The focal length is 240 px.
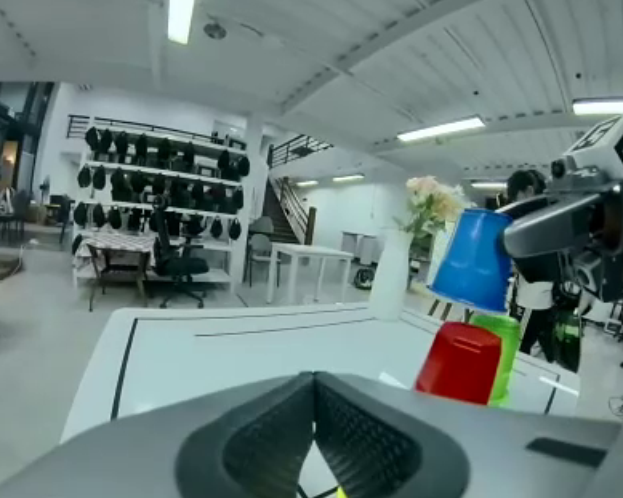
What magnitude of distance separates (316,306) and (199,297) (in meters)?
2.228

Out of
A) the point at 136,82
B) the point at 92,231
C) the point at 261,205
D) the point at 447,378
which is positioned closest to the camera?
the point at 447,378

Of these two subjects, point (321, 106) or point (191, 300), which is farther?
point (321, 106)

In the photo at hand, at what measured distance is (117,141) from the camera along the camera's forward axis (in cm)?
213.3

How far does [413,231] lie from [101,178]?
3.093 m

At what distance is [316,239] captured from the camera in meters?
5.400

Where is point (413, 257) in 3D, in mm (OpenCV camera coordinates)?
(2070, 158, 4661)

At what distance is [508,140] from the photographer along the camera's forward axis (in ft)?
9.539

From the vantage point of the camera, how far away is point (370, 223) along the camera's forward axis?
5.054 metres

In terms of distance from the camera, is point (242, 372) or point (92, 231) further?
point (92, 231)

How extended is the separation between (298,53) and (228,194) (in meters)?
1.901

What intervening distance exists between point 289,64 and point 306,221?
124.53 inches

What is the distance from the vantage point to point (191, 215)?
279.9cm

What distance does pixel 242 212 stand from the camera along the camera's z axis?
3286 mm

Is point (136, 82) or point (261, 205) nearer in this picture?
point (136, 82)

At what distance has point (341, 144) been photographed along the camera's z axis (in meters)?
4.225

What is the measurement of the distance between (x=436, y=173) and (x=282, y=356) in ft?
17.562

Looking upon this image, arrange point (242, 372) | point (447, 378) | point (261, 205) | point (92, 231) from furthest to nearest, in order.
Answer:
1. point (261, 205)
2. point (92, 231)
3. point (242, 372)
4. point (447, 378)

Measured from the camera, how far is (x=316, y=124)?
3949 millimetres

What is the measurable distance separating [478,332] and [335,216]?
5187mm

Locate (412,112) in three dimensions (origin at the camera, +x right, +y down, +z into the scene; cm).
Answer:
(145.2, -196.5, 307.8)

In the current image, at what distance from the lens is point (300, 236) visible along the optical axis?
530.6 centimetres

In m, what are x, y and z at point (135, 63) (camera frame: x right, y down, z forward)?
(-2.378, -2.549, 2.361)
